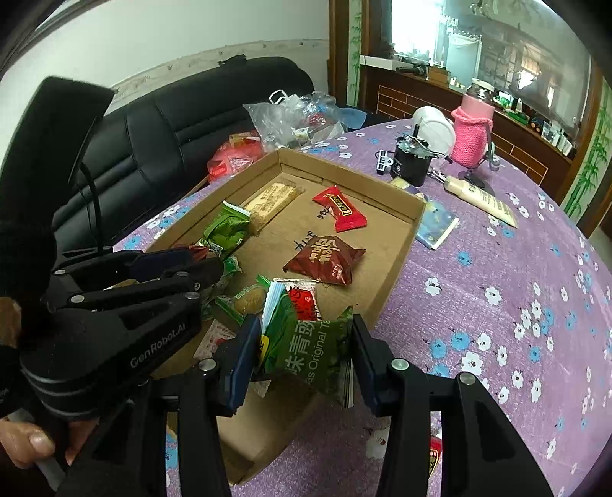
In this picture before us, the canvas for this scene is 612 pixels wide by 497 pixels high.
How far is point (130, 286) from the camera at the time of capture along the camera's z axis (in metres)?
0.088

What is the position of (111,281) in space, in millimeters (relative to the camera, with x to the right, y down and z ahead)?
(-125, 15, 115)

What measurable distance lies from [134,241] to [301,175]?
0.775ft

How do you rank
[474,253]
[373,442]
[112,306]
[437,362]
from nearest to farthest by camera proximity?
[112,306], [373,442], [437,362], [474,253]

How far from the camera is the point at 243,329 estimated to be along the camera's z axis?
9.5 cm

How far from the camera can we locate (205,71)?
81.7 centimetres

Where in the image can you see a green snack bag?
(310,348)

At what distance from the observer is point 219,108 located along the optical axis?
0.860m

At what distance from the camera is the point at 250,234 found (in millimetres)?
244

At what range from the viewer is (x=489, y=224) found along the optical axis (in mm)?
260

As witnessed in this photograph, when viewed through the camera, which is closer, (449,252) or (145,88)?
(449,252)

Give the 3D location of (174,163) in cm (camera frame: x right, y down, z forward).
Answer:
(-53.3, -39.4, 81.5)

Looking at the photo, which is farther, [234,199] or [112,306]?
[234,199]

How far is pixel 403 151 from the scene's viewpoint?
0.279 metres

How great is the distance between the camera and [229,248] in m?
0.223

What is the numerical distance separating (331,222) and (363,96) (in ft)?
4.267

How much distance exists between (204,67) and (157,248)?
122.8 centimetres

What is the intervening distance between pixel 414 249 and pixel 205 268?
20.8 centimetres
